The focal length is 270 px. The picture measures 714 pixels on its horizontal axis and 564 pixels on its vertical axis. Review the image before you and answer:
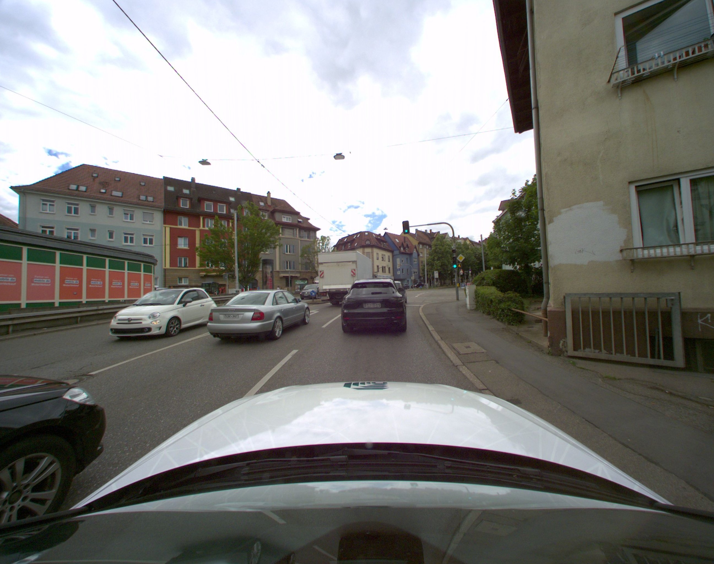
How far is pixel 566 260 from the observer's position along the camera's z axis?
498 cm

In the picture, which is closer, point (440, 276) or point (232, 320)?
point (232, 320)

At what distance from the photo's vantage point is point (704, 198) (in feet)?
13.6

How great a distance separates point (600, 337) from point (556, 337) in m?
0.63

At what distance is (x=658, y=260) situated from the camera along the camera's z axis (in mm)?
4326

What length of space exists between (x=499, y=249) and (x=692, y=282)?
1248cm

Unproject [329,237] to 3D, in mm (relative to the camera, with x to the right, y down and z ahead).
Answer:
(-6420, -8298, 52047)

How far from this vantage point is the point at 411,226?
21434mm

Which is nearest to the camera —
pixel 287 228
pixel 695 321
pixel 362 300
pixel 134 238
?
pixel 695 321

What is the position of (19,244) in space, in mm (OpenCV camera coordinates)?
(-13544, -1400, 10549)

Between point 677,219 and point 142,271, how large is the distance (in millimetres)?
22465

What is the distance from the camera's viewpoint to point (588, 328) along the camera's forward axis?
15.3 feet

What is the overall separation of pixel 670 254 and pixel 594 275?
0.98m

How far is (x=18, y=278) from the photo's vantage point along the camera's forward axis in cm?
1051

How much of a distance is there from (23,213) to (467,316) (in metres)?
52.2

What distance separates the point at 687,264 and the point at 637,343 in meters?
1.40

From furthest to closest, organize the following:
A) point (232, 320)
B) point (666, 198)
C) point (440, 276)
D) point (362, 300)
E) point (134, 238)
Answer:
point (440, 276) → point (134, 238) → point (362, 300) → point (232, 320) → point (666, 198)

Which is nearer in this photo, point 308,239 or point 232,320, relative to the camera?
point 232,320

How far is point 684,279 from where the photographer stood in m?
4.15

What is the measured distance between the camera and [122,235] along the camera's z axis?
127ft

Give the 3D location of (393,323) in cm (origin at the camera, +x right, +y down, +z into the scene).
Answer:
(87, 119, 745)

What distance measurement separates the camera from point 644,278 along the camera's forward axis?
442cm

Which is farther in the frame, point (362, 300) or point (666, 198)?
point (362, 300)
